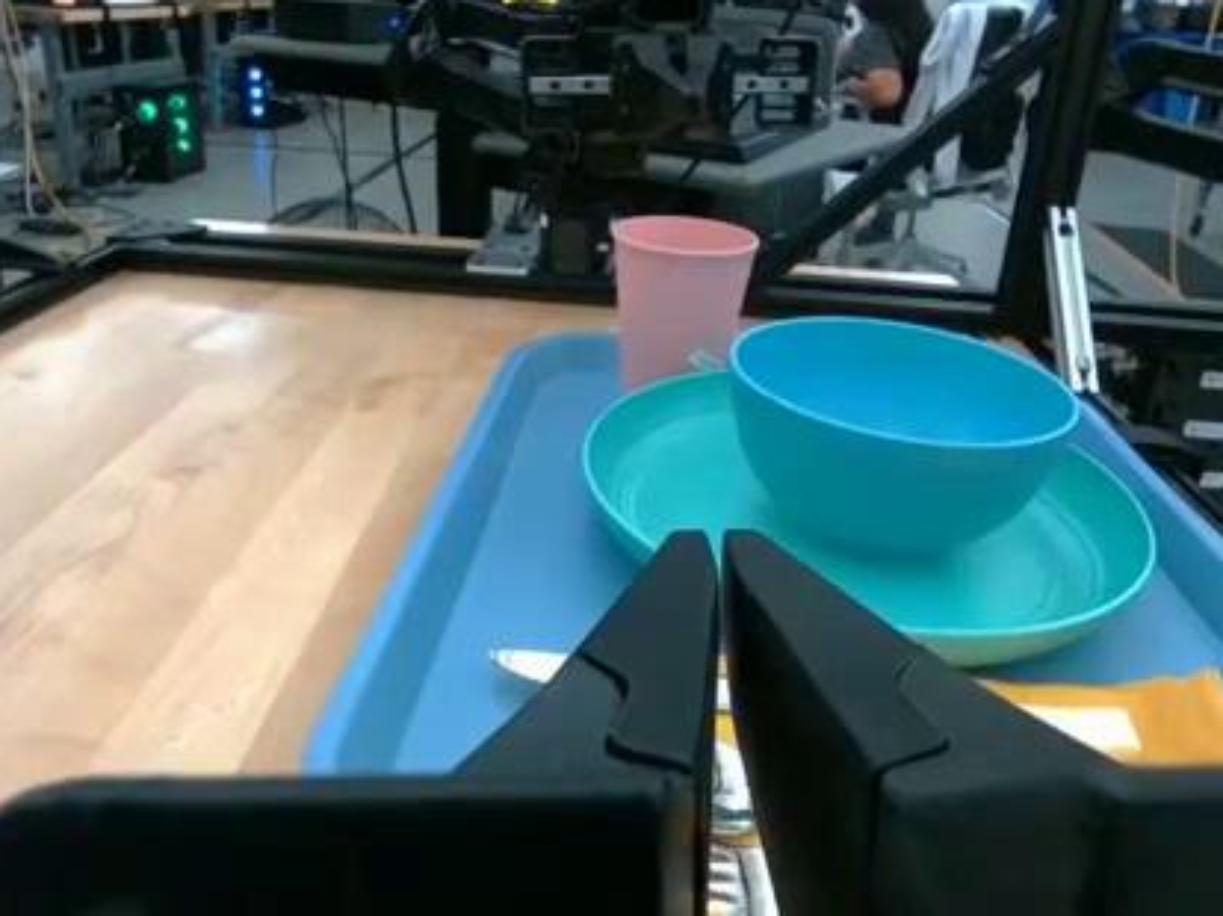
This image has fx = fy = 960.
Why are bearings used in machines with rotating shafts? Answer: Bearings support the shaft and reduce friction so that it can turn smoothly.
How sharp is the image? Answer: Slightly soft and blurry.
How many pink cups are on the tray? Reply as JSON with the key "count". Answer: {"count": 1}
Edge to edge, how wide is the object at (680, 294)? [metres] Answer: ~0.070 meters
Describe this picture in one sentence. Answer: A black gripper reaches over a blue tray on a wooden table, with a pink cup, a teal plate, a blue bowl, some shiny utensils and an orange cloth on the tray.
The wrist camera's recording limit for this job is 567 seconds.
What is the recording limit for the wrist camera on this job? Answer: The recording limit is 567 seconds.
